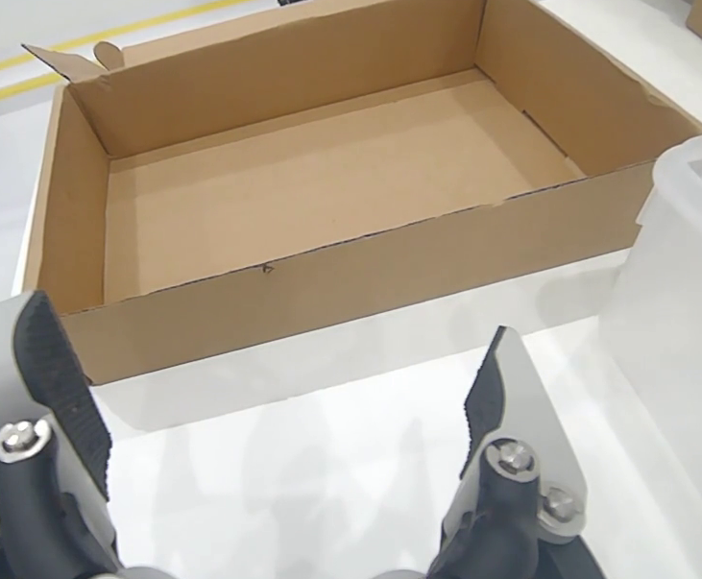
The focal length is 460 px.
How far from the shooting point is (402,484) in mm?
204

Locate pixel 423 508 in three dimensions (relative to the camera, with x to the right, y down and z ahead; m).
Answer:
(0.030, 0.091, 0.198)

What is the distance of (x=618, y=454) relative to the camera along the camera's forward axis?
0.703 feet

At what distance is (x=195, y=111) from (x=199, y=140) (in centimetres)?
2.3

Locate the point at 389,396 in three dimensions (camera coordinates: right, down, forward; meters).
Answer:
(0.018, 0.051, 0.230)

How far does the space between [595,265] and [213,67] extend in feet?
0.895

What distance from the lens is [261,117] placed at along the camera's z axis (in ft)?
1.195

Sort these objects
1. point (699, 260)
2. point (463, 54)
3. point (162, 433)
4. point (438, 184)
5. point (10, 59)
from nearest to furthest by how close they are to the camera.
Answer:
1. point (699, 260)
2. point (162, 433)
3. point (438, 184)
4. point (463, 54)
5. point (10, 59)

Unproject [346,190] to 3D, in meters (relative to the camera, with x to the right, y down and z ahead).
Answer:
(-0.004, -0.067, 0.324)

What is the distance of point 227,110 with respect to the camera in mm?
347

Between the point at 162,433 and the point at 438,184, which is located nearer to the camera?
the point at 162,433

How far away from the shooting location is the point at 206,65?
31.8 centimetres

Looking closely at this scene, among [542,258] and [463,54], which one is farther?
[463,54]

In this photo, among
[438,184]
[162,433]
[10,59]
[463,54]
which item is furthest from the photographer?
[10,59]

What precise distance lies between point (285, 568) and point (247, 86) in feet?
1.035

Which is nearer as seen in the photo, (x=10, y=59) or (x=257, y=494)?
(x=257, y=494)

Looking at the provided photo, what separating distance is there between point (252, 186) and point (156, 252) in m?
0.084

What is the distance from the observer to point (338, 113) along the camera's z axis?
376mm

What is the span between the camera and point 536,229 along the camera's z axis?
24.7 cm

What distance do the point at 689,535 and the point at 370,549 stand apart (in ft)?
0.401

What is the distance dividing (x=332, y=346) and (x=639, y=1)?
1.512ft

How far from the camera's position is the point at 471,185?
327 mm

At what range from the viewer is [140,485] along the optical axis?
19.5 cm
